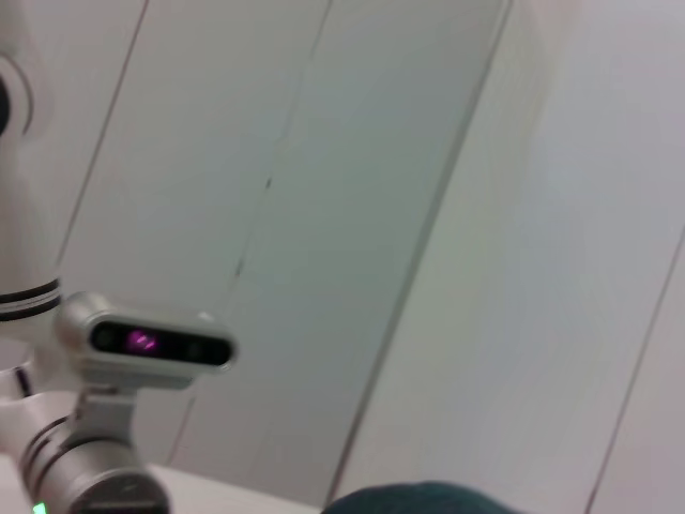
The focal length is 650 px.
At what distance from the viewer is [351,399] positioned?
4.527 ft

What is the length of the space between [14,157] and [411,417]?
0.853 m

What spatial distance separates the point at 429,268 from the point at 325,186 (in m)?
0.285

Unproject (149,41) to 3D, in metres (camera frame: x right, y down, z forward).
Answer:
(-0.408, -0.446, 1.330)

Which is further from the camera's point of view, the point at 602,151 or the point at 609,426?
the point at 602,151

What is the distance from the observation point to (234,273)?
1.356 m

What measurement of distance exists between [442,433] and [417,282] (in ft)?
1.278

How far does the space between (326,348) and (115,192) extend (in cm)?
54.3

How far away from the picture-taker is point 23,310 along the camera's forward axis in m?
0.398

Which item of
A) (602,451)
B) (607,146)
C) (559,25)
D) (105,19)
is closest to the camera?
(602,451)

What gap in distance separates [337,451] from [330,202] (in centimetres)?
52.8

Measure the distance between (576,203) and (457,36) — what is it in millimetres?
680

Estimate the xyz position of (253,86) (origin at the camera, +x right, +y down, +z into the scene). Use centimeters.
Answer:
(-20.0, -36.0, 134.6)

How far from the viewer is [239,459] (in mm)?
1370

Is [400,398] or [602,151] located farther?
[400,398]

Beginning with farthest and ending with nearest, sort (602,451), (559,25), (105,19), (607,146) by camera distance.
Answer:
(105,19) > (559,25) > (607,146) > (602,451)

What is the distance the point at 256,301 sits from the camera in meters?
1.361

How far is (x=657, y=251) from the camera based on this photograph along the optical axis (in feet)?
2.148

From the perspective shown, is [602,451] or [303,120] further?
[303,120]

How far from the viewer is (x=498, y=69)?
1.254 metres

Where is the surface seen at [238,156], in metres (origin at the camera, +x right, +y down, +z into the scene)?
(-0.232, -0.215, 1.348)

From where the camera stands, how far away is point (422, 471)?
3.303 ft

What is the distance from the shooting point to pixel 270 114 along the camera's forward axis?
1.350m
